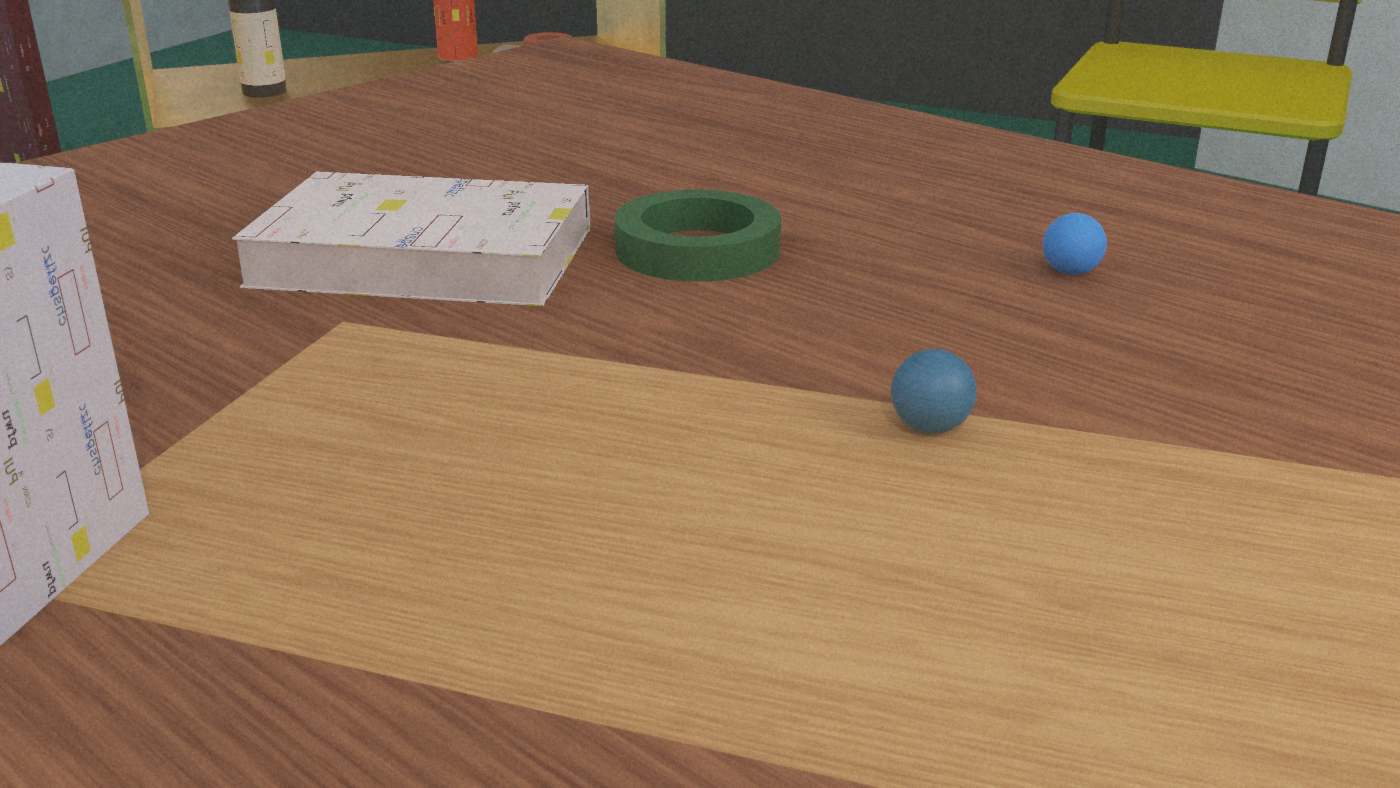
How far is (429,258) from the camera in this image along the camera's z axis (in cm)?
82.9

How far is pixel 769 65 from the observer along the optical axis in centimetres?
394.9

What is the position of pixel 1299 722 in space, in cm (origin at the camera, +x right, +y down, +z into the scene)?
(22.0, 12.0, 49.5)

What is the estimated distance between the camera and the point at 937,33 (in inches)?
145.67

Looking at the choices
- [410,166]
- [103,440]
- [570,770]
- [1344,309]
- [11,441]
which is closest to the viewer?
[570,770]

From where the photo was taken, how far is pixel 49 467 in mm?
548

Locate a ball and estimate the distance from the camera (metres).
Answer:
(1074, 244), 0.853 metres

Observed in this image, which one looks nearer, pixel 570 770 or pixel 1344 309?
pixel 570 770

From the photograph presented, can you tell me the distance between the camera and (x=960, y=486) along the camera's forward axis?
642 mm

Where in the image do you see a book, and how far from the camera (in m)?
[417,238], 0.841 m

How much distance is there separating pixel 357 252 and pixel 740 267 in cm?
24.0

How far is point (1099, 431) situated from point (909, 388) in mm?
106

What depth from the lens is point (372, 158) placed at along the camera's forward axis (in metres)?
1.096

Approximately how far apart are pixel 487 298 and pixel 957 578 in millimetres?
381

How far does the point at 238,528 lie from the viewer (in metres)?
0.608

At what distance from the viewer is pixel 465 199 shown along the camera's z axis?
0.906 m

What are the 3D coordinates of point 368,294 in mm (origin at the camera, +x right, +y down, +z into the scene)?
(-207, -62, 845)

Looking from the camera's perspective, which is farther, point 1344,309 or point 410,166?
point 410,166

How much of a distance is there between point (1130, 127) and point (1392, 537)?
10.467 feet
